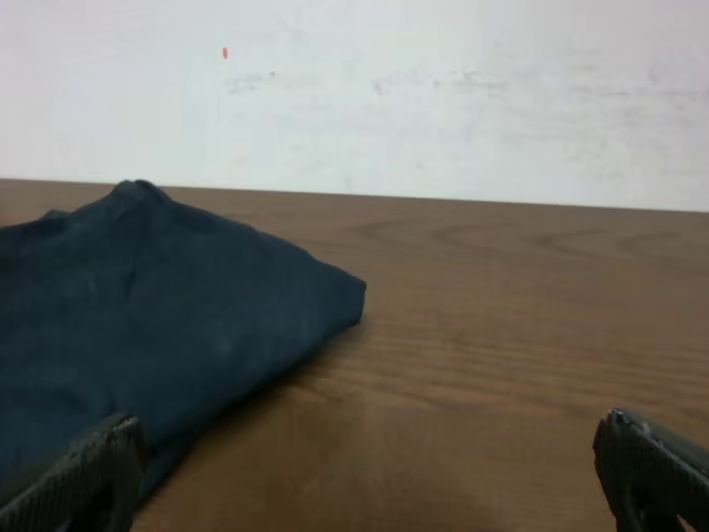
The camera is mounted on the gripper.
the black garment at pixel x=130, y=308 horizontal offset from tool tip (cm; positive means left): 14.0
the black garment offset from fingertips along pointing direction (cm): 16.6
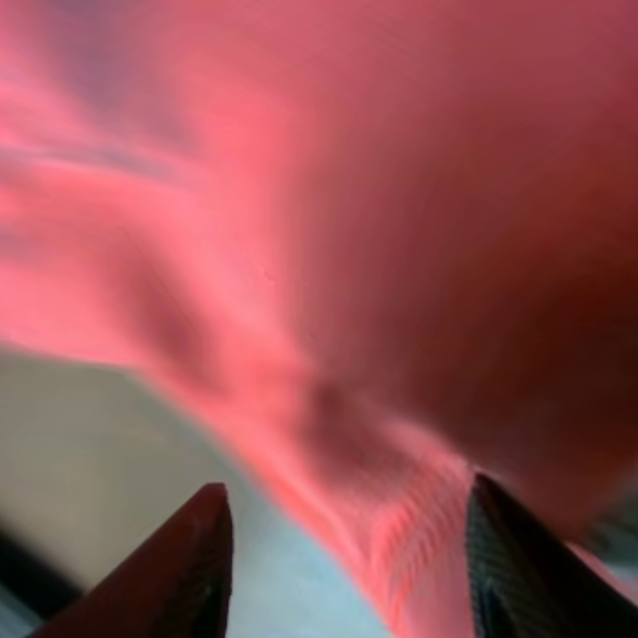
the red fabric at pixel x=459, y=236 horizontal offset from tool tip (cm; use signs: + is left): -2.2
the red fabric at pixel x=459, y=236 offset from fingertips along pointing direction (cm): 3.5
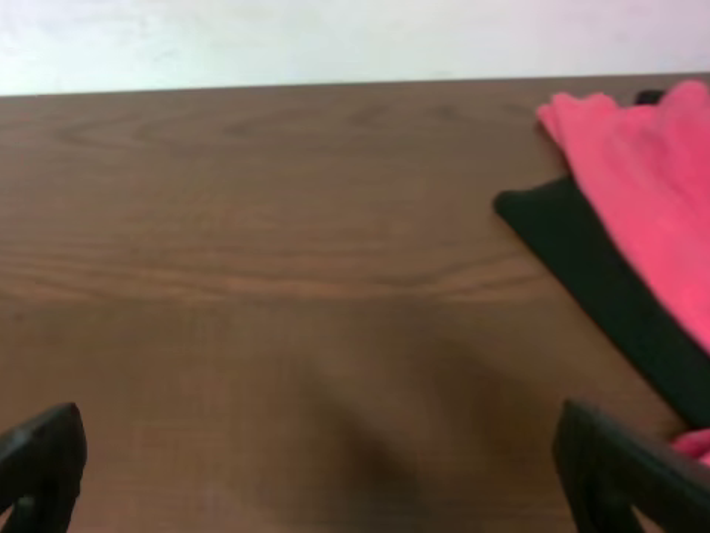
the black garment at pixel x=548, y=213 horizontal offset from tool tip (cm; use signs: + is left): -18.2
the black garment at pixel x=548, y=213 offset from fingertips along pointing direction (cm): 29.0
